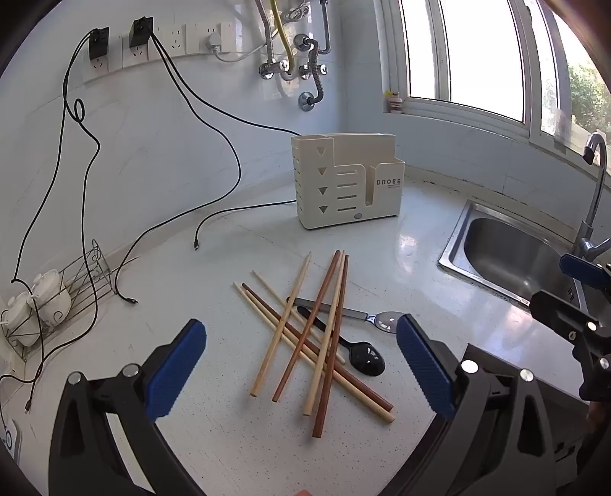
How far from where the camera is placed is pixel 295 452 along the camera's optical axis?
148 millimetres

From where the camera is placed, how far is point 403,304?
0.276m

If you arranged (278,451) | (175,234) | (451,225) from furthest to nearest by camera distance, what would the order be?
(175,234) > (451,225) > (278,451)

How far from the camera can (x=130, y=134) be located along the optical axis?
322 mm

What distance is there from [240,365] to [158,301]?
0.183 metres

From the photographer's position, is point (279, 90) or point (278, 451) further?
point (279, 90)

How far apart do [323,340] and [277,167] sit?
53.6 centimetres

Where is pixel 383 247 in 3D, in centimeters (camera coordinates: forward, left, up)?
(38.1, -13.8, 1.5)

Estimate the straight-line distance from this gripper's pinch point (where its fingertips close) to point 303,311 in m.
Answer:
0.152

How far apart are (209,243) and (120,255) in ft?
0.700

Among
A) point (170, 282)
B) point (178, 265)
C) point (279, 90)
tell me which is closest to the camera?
point (170, 282)

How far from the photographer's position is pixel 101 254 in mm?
354

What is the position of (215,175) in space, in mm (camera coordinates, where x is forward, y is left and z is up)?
(510, 206, 192)

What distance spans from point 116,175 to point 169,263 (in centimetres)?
21.8

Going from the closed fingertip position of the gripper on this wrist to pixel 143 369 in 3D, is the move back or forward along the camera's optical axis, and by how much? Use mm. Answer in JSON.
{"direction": "back", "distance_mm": 67}

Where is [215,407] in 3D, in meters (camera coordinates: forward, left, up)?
(0.184, 0.084, -0.148)

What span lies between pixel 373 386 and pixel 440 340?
100 mm

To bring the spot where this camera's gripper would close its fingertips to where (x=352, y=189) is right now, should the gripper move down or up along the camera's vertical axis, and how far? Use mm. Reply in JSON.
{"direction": "up", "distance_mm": 157}

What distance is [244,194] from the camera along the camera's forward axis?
1.914 ft

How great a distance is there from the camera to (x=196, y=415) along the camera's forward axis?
0.174m

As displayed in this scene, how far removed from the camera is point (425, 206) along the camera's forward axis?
0.503 metres

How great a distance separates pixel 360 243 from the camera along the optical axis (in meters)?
0.393

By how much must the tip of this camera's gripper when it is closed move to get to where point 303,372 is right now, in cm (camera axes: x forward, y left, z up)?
(8.5, -0.1, -8.2)

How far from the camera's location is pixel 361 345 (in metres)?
0.226

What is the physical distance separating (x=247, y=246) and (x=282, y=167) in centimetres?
34.1

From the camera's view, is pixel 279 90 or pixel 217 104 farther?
pixel 279 90

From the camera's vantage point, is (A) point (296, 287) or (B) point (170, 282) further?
(B) point (170, 282)
